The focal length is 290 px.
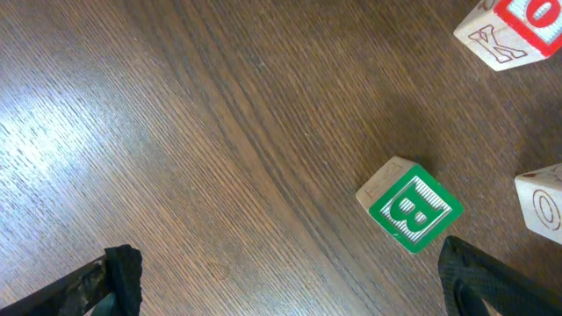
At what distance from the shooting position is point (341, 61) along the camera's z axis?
5.93 inches

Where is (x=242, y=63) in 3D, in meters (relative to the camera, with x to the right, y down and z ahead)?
(-0.021, -0.051, 0.153)

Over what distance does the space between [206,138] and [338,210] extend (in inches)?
3.29

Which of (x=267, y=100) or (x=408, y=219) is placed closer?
(x=408, y=219)

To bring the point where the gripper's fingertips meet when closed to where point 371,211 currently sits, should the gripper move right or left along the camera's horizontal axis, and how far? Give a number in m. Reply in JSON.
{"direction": "right", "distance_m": 0.041}

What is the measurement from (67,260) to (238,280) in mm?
105

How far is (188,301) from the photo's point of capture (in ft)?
0.56

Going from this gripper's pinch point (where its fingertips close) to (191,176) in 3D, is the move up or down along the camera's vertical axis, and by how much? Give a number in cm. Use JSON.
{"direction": "up", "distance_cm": 2.4}

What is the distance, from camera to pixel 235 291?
167 mm

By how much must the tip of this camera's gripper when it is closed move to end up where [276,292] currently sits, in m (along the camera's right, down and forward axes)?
(-0.002, 0.044, 0.071)

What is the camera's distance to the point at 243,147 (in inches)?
6.23

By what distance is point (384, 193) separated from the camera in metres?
0.13

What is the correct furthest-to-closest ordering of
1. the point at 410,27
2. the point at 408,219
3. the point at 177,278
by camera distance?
the point at 177,278, the point at 410,27, the point at 408,219

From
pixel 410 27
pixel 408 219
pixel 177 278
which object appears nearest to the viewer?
pixel 408 219

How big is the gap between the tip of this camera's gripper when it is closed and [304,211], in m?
0.07

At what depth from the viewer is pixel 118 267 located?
0.08 metres

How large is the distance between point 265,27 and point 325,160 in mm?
78

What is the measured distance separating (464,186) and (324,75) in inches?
3.81

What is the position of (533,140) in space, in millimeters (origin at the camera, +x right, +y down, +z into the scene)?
(133, -10, 149)

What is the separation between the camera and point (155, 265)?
0.17m

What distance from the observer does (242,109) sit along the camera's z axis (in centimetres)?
15.6

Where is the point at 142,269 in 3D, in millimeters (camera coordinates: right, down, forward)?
(-45, 36, 92)

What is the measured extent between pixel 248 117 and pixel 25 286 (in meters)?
0.17

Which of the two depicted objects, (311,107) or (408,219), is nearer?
(408,219)

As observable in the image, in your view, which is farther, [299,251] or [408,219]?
[299,251]

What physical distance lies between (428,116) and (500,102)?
0.125 feet

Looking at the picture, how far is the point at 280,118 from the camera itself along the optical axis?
0.15 m
